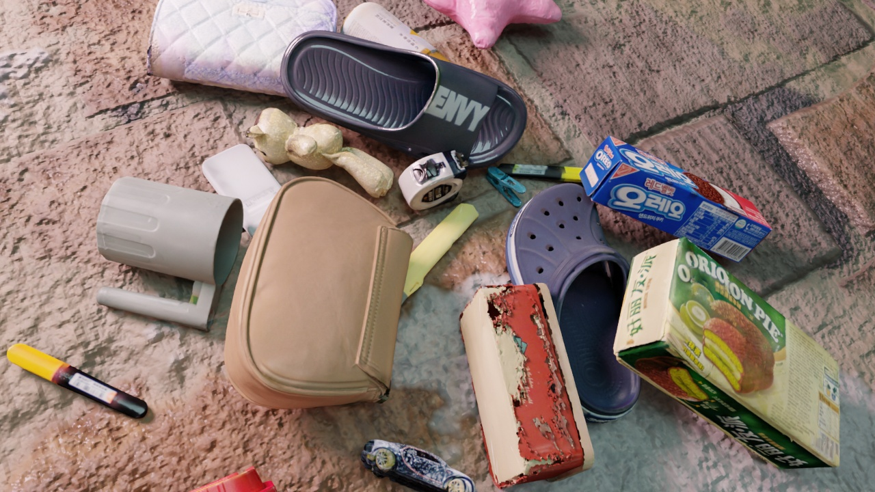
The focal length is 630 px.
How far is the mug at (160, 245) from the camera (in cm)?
56.8
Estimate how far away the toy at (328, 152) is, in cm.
66.0
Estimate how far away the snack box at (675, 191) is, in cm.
67.9
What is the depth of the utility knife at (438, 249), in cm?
65.1
